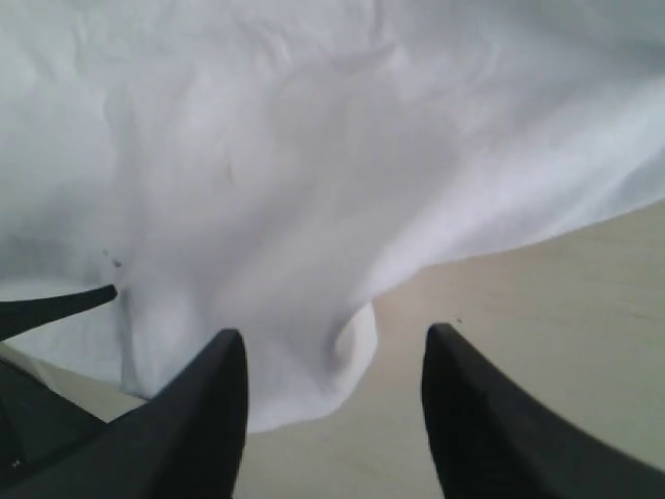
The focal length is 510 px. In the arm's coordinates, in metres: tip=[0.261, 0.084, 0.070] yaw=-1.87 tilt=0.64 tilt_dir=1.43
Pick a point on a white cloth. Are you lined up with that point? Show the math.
White cloth: pixel (253, 163)
Going straight down, the gripper lands at: (465, 252)
Offset right in the image ≈ -0.077 m
Offset up in the image ≈ 0.020 m
Image right, in the arm's axes = (cos(yaw), sin(yaw)) = (cos(-1.87), sin(-1.87)) = (-0.295, -0.956)
Image up, in the arm's axes = (-sin(yaw), cos(yaw)) = (0.956, -0.295)
Move = offset right × image right + offset up × image up = -0.077 × (-0.295, -0.956) + 0.020 × (0.956, -0.295) = (0.042, 0.068) m
Target = tip + move = (0.261, 0.084) + (0.042, 0.068) = (0.303, 0.152) m
Length of the move = √(0.042² + 0.068²) = 0.080 m
Lined up (within 0.02 m)? 0.080 ≥ 0.02, so no
